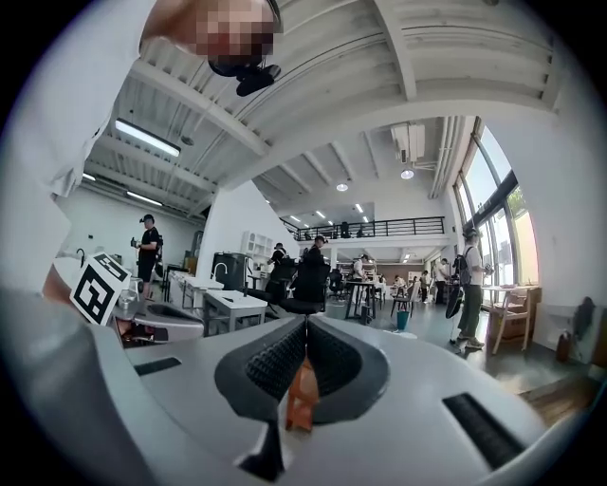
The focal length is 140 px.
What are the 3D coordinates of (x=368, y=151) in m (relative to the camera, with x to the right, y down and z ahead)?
(2.861, -4.264, 5.591)

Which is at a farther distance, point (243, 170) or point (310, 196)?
point (310, 196)

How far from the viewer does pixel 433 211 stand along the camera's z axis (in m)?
5.31

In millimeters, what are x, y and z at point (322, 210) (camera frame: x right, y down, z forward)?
(1134, -2287, 9414)

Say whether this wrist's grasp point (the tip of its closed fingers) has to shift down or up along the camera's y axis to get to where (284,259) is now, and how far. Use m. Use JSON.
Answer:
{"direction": "down", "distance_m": 0.241}

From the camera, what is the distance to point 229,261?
2515mm

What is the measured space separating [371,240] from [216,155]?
6704 mm

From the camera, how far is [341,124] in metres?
1.29

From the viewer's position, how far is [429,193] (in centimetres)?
550.4

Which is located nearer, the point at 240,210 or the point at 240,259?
the point at 240,259

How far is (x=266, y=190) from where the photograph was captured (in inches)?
348.51

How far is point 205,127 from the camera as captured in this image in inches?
60.65

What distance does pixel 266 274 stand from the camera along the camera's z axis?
4.29m

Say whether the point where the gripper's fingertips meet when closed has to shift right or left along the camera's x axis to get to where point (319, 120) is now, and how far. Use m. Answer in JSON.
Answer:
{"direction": "right", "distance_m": 0.170}

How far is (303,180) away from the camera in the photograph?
842.3cm

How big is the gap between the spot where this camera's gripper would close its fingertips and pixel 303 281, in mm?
2127

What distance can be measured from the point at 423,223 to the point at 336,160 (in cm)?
521.1

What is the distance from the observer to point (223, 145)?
193.5 cm

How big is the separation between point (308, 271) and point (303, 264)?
15.4 cm

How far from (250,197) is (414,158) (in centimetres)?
628.8

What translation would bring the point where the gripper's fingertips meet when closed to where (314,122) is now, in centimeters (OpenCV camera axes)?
(11.3, -158.9, 138.5)

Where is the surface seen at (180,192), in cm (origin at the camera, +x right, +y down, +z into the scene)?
(-384.3, -159.9, 341.8)

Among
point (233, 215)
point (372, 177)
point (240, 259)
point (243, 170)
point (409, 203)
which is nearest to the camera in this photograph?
point (243, 170)

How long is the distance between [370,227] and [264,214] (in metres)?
5.50

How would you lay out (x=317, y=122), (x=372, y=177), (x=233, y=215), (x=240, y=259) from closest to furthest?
1. (x=317, y=122)
2. (x=240, y=259)
3. (x=233, y=215)
4. (x=372, y=177)

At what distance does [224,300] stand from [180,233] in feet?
17.42

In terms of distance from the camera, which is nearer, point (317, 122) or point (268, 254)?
point (317, 122)
